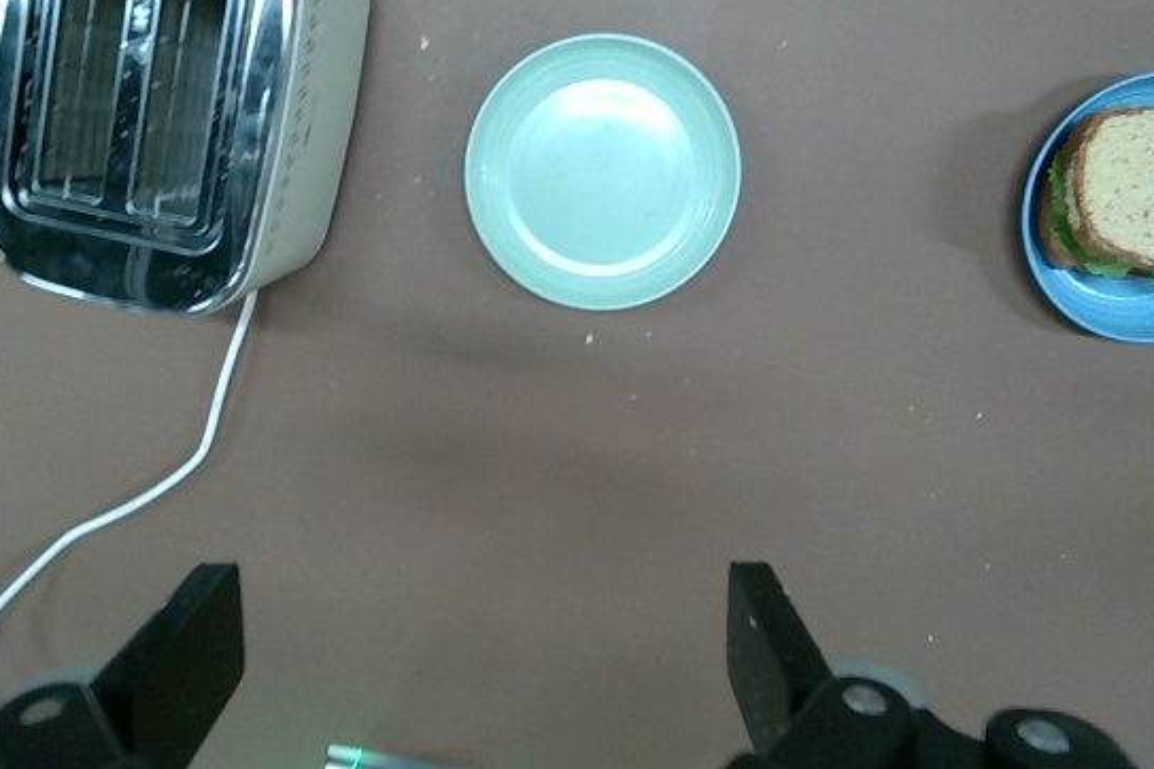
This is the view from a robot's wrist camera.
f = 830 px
- If a divider is placed between the toaster near (181,24) and the bread slice near (1140,173), on which side of it in the image does the toaster near (181,24) end up, left or right?
= left
- Asked to hand over the right-hand one of the two as seen in the picture, which would you give, the toaster near (181,24) or the bread slice near (1140,173)?
= the bread slice
- Suppose a robot must pull the blue plate near (1131,311), not push it, so it lines up with the image centre. Which side of the blue plate near (1131,311) should the gripper hold, left or right?
= left
